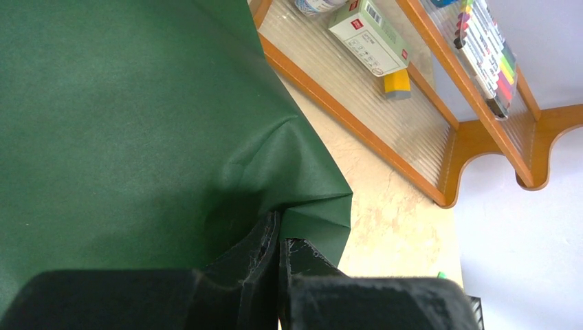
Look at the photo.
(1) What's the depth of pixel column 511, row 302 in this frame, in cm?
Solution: The z-distance from the camera to pixel column 511, row 302 is 64.2 cm.
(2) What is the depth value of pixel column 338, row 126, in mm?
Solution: In this image, the depth of pixel column 338, row 126 is roughly 427 mm.
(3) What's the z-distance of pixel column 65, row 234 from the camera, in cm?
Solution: Seen from the camera, pixel column 65, row 234 lies at a depth of 13.1 cm.
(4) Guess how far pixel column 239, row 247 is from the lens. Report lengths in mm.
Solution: The camera sees pixel column 239, row 247 at a depth of 95 mm.
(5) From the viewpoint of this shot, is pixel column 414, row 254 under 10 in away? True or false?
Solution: false
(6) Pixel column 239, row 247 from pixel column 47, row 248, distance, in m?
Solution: As the crow flies, pixel column 239, row 247 to pixel column 47, row 248 is 0.099 m.
